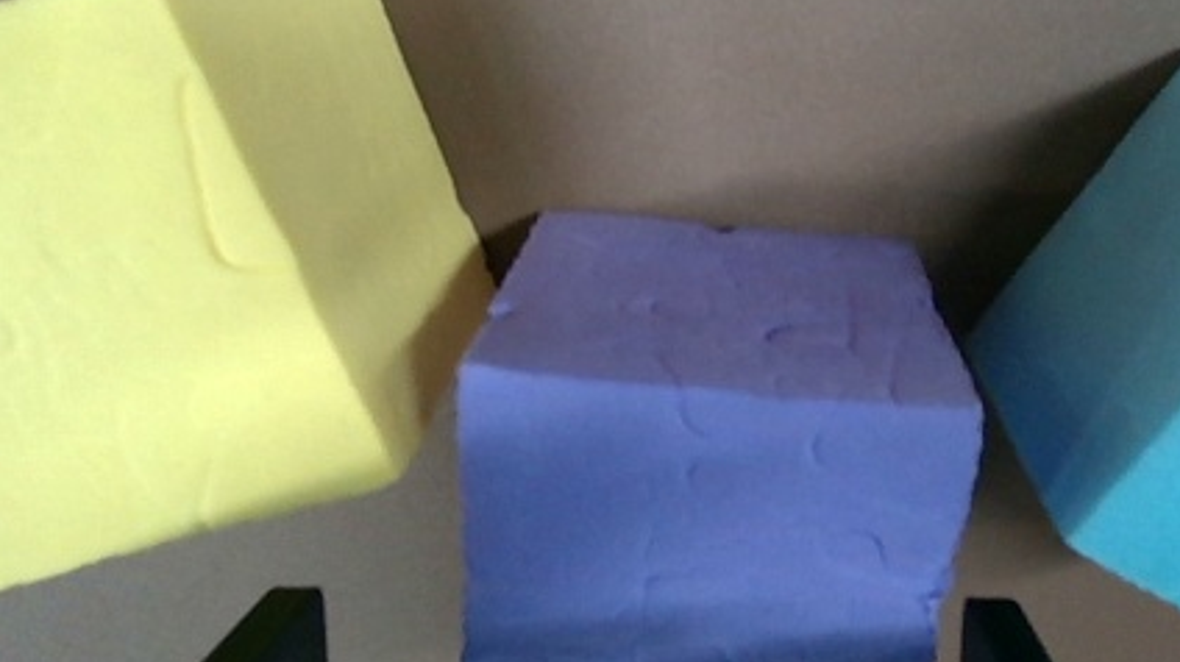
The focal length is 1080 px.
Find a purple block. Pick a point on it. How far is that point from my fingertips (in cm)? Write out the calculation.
Where the fingertips would meet: at (645, 653), depth ≈ 16.4 cm
Purple block: at (719, 429), depth ≈ 12.2 cm
Ahead = object depth - fingertip depth = 12.2 - 16.4 = -4.2 cm
Right of the fingertips ≈ 1.1 cm
Down from the fingertips ≈ -4.1 cm
Distance = sqrt(ahead^2 + right^2 + down^2) = sqrt((-4.2)^2 + 1.1^2 + (-4.1)^2) = 6.0 cm
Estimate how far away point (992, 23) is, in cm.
16.5
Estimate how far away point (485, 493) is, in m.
0.125
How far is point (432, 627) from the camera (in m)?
0.205
